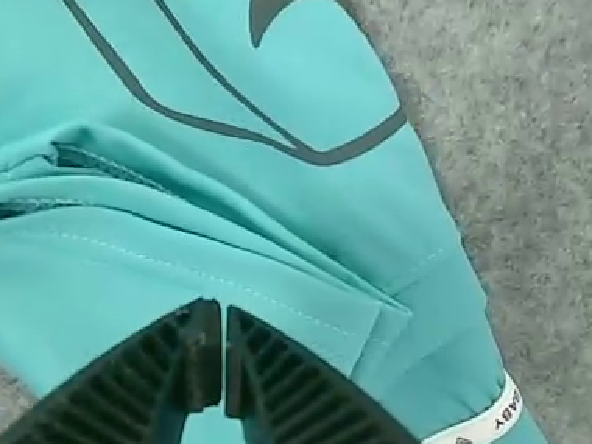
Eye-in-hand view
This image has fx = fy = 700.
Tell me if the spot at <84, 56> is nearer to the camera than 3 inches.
No.
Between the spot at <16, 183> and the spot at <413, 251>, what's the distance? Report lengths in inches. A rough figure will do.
4 inches.
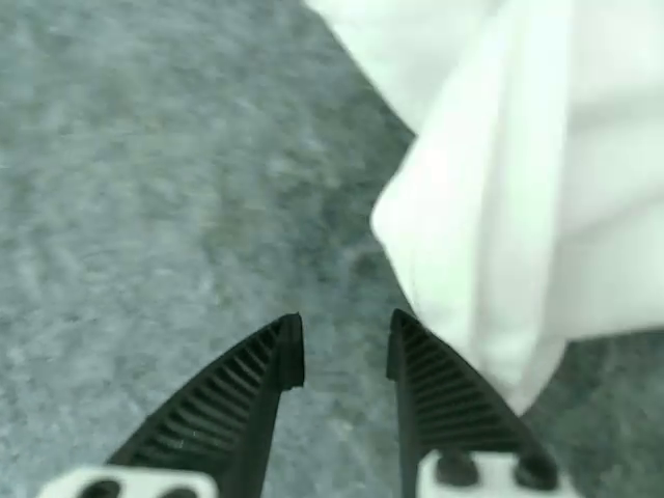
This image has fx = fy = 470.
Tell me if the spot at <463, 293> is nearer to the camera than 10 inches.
Yes.
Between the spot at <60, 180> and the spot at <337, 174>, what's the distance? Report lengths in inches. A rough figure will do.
3 inches.
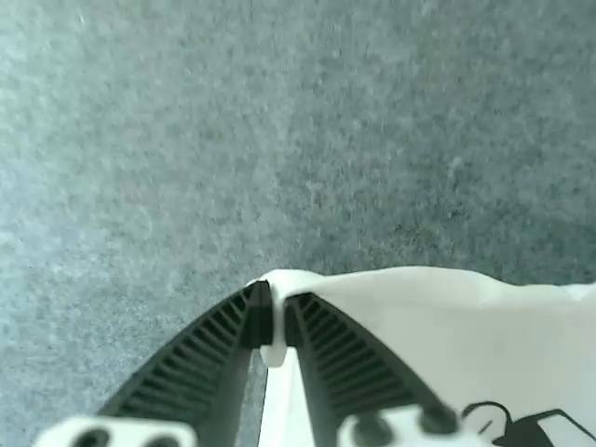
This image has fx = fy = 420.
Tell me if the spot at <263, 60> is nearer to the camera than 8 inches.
No.
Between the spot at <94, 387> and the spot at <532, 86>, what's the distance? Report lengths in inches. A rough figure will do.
14 inches.
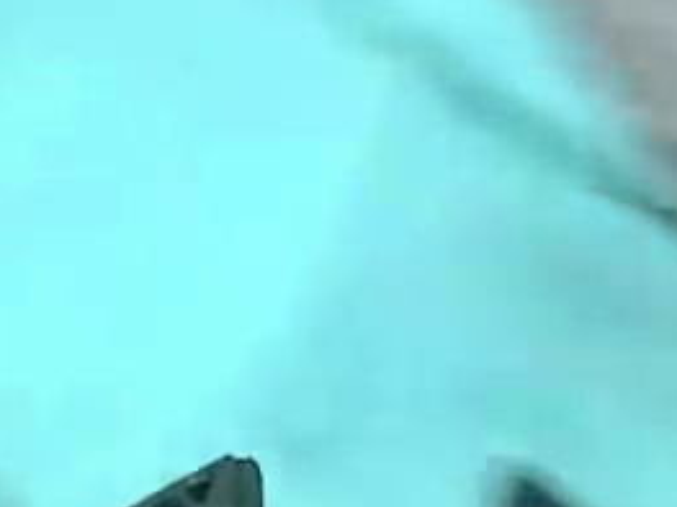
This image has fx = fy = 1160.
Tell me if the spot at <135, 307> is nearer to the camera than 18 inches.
Yes.
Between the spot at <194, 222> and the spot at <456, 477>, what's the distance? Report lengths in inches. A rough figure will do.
3 inches.
